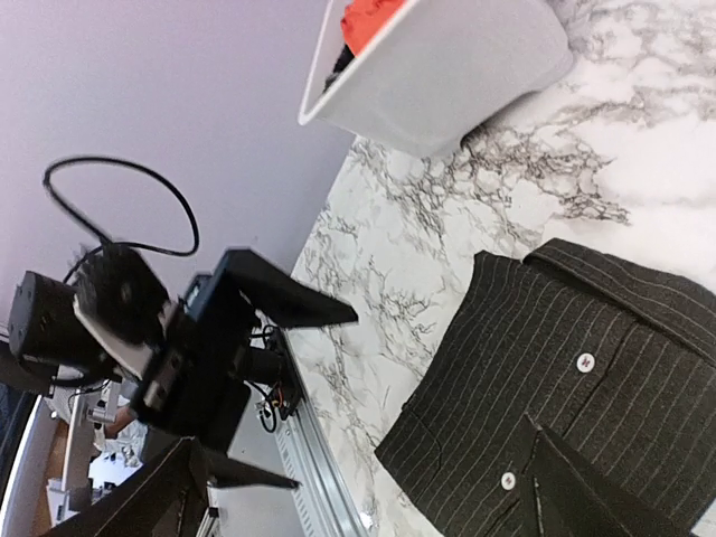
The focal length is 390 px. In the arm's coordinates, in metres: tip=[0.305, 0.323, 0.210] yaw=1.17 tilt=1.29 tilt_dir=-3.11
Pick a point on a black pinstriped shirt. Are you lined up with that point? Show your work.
Black pinstriped shirt: at (583, 340)
Spot straight below the gripper: (611, 446)
Offset right in the image ≈ 0.012 m, after correcting for the viewing angle (in raw pixels, the point is left of the landing spot)
Offset up in the image ≈ 0.065 m
Image right, in the arm's axes = (cos(yaw), sin(yaw)) = (cos(1.17), sin(1.17)) = (0.390, 0.921)
Image up, in the arm's axes = (-sin(yaw), cos(yaw)) = (-0.921, 0.390)
Move = offset right × image right + offset up × image up = 0.012 × (0.390, 0.921) + 0.065 × (-0.921, 0.390) = (-0.055, 0.036) m
Goal = tip + move = (0.305, 0.323) + (-0.055, 0.036) = (0.250, 0.359) m
Distance to move = √((-0.055)² + 0.036²) = 0.066 m
Lined up (within 0.02 m)? 0.066 ≥ 0.02, so no
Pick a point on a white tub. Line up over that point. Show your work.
White tub: at (449, 62)
Spot straight below the gripper: (611, 446)
Offset right in the image ≈ 0.021 m, after correcting for the viewing angle (in raw pixels, the point is left of the landing spot)
Offset up in the image ≈ 0.303 m
Image right, in the arm's axes = (cos(yaw), sin(yaw)) = (cos(1.17), sin(1.17)) = (0.390, 0.921)
Image up, in the arm's axes = (-sin(yaw), cos(yaw)) = (-0.921, 0.390)
Move = offset right × image right + offset up × image up = 0.021 × (0.390, 0.921) + 0.303 × (-0.921, 0.390) = (-0.271, 0.138) m
Goal = tip + move = (0.305, 0.323) + (-0.271, 0.138) = (0.034, 0.461) m
Distance to move = √((-0.271)² + 0.138²) = 0.304 m
Lined up before moving (within 0.02 m)? 0.304 ≥ 0.02, so no
